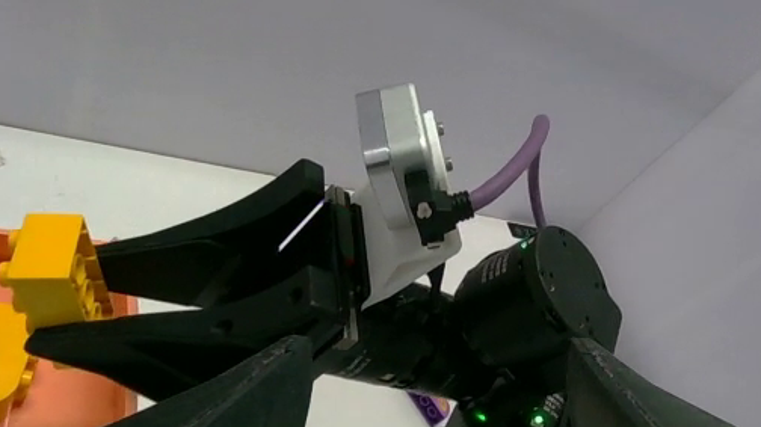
Is the orange-yellow brick at pixel (52, 273) on the left or right of the gripper as seen in the photo? Left
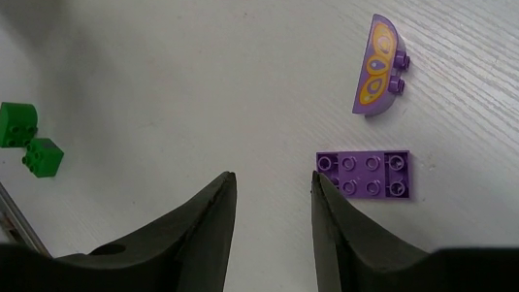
Is the green square lego at pixel (16, 123) on the left or right of the gripper as seen in the photo? Left
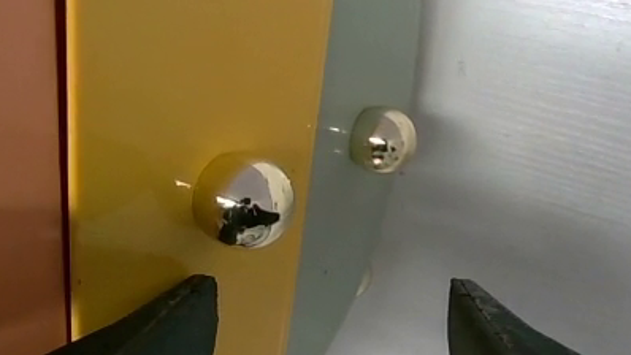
Is the round brass knob at pixel (241, 192) on the left or right of the gripper as seen in the photo? Left
